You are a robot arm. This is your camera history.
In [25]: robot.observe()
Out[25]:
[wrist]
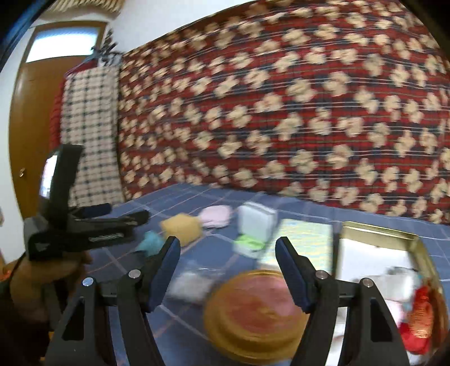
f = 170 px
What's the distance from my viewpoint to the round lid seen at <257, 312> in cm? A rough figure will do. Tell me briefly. 13cm.
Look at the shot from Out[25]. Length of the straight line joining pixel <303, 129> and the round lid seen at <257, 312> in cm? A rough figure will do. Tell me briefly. It comes to 45cm.
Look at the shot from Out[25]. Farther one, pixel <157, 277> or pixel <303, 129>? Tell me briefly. I'd go with pixel <303, 129>.
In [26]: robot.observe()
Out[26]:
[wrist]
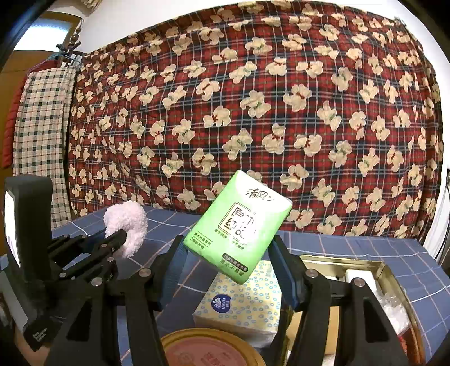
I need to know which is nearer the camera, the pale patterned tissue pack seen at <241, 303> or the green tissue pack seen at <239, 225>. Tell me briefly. The green tissue pack is closer to the camera.
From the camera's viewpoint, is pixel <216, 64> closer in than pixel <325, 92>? No
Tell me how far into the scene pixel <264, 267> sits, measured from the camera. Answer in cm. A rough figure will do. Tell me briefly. Depth: 23cm.
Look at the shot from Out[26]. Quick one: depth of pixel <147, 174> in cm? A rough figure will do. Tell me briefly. Roughly 53cm from the viewpoint.
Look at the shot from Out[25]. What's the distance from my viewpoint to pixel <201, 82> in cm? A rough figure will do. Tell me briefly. Roughly 52cm from the viewpoint.
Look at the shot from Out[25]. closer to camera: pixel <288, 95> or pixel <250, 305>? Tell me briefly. Should be pixel <250, 305>.
